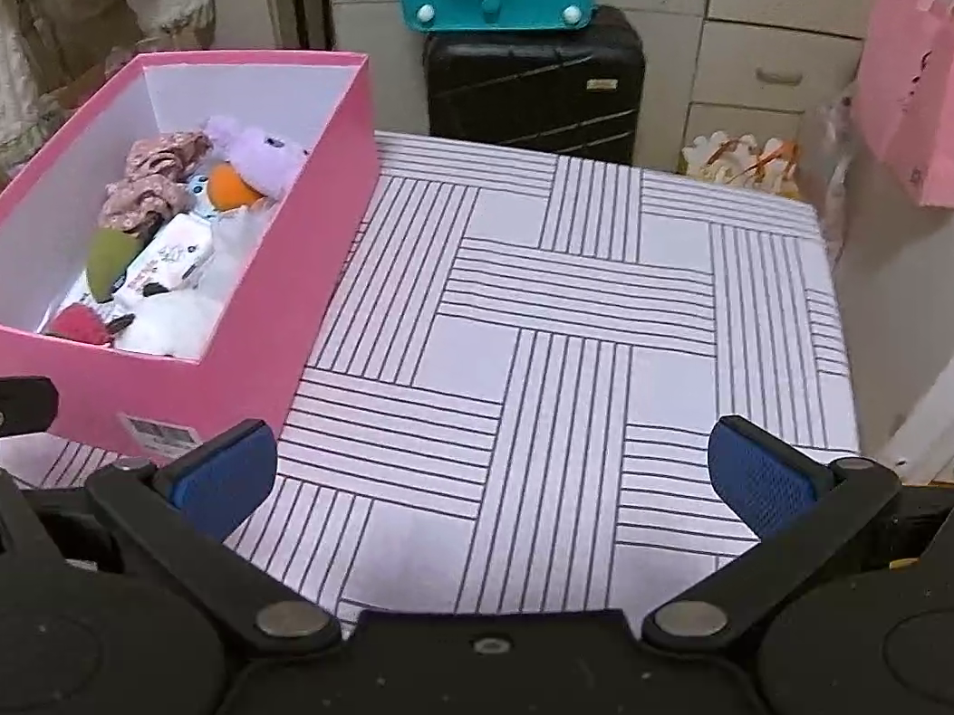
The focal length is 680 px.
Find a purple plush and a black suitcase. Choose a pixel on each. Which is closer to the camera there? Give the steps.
Purple plush: pixel (261, 157), depth ≈ 40.0 cm
Black suitcase: pixel (547, 92), depth ≈ 101.3 cm
Compare the depths: 40.0 < 101.3
Closer: purple plush
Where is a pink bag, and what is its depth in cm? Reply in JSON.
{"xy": [925, 68], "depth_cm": 79.3}
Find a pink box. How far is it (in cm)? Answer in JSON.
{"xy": [24, 252], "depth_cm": 36.2}
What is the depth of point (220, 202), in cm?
43.3
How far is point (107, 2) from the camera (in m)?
1.216
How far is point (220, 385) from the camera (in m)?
0.276
